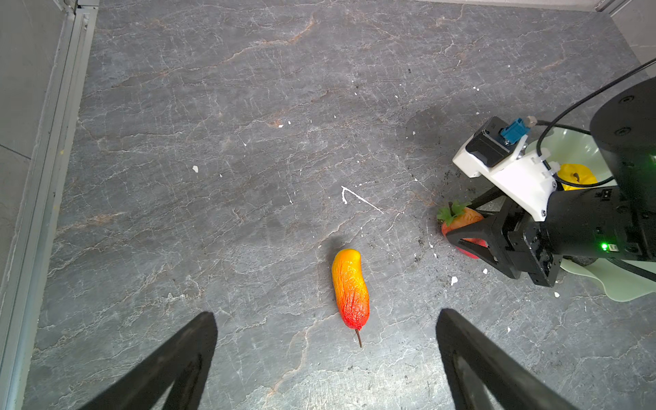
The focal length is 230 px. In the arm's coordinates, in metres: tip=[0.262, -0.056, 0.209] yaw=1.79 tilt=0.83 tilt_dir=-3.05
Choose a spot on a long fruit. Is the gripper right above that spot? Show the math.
Long fruit: at (352, 294)
Where the gripper would land: (304, 303)
Gap right in the image ≈ 0.050 m
Gap up in the image ≈ 0.010 m
Image right, in the arm's axes = (cos(yaw), sin(yaw)) = (cos(1.79), sin(1.79)) = (-0.217, 0.976)
Image up, in the arm's axes = (-sin(yaw), cos(yaw)) = (-0.976, -0.217)
Move = gap right × image right + gap up × image up = 0.050 × (-0.217, 0.976) + 0.010 × (-0.976, -0.217) = (-0.021, 0.047) m
New position = tip + move = (0.262, -0.056) + (-0.021, 0.047) = (0.241, -0.009) m
Distance to move = √((-0.021)² + 0.047²) = 0.051 m
Lined up (within 0.02 m)? 0.051 ≥ 0.02, so no
